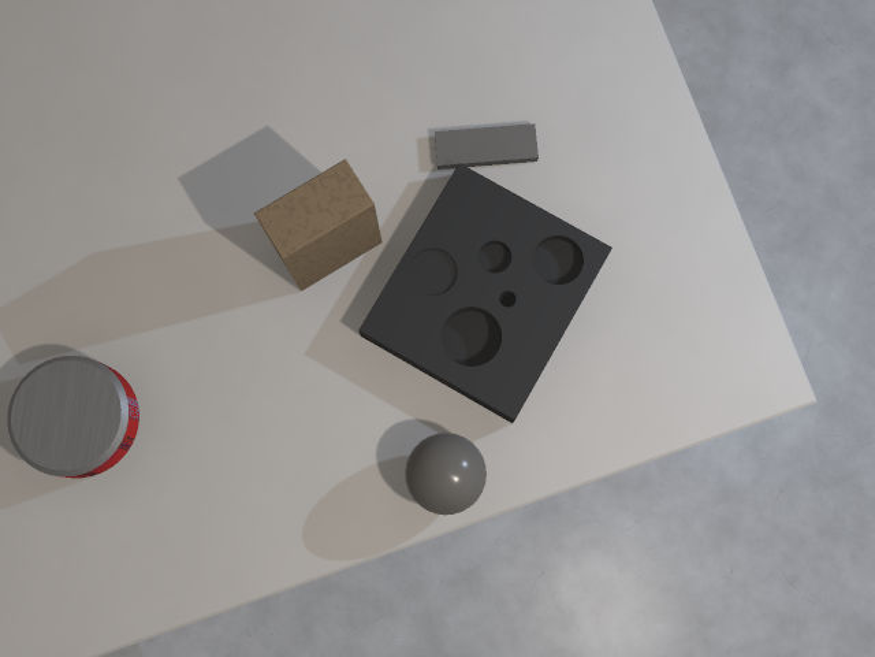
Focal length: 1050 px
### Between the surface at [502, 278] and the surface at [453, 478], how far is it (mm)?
152

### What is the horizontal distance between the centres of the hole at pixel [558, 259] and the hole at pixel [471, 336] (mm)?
84

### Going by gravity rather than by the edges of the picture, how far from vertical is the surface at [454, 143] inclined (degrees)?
90

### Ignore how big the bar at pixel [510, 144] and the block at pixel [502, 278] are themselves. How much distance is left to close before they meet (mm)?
4

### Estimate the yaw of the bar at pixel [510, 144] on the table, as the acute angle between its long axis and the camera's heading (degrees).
85

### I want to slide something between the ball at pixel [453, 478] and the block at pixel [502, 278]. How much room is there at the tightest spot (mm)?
28

